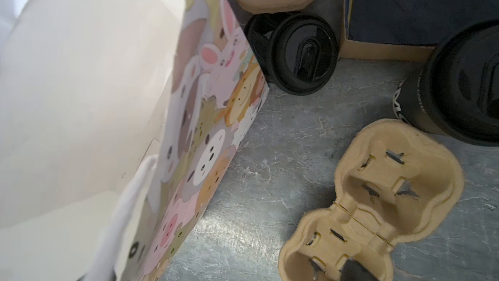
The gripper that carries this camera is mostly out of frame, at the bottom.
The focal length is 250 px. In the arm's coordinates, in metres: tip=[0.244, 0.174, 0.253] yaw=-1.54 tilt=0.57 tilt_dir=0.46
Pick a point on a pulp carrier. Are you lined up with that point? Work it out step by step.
Pulp carrier: pixel (370, 223)
Going straight down, the gripper lands at: (272, 186)
Gap right in the image ≈ 0.105 m
Gap up in the image ≈ -0.026 m
Image right, in the arm's axes = (cos(yaw), sin(yaw)) = (cos(-1.54), sin(-1.54)) = (0.031, -1.000)
Image up, in the arm's axes = (-sin(yaw), cos(yaw)) = (1.000, 0.031)
Move = gap right × image right + gap up × image up = 0.105 × (0.031, -1.000) + (-0.026) × (1.000, 0.031) = (-0.023, -0.106) m
Goal = tip + move = (0.244, 0.174) + (-0.023, -0.106) = (0.221, 0.068) m
Distance to move = √((-0.023)² + (-0.106)²) = 0.108 m
Lined up (within 0.02 m)? 0.108 ≥ 0.02, so no
